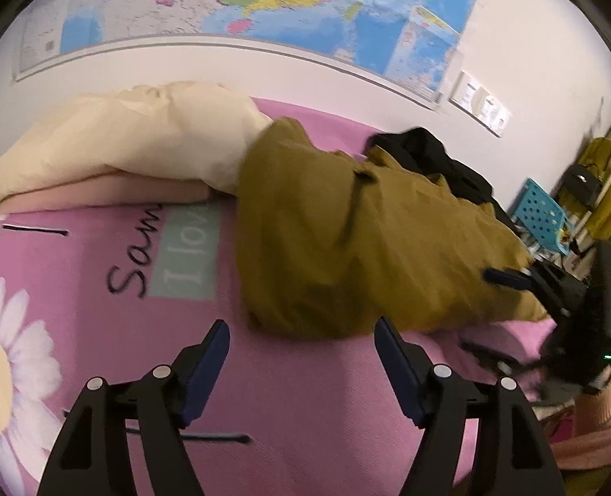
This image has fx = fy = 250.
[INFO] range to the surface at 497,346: 0.206 m
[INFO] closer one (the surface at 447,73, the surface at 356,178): The surface at 356,178
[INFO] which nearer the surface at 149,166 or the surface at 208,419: The surface at 208,419
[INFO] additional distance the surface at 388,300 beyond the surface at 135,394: 0.099 m
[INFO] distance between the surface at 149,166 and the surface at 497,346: 0.383 m
